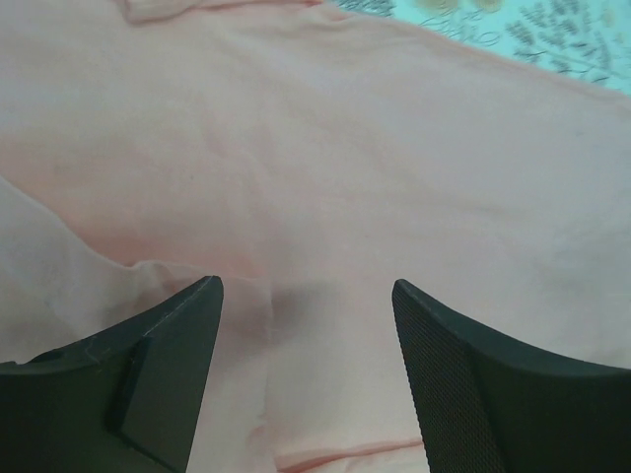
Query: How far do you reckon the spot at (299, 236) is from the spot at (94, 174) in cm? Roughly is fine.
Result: about 10 centimeters
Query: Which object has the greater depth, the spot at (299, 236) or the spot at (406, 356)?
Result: the spot at (299, 236)
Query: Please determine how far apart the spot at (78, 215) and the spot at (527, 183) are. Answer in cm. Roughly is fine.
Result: about 26 centimeters
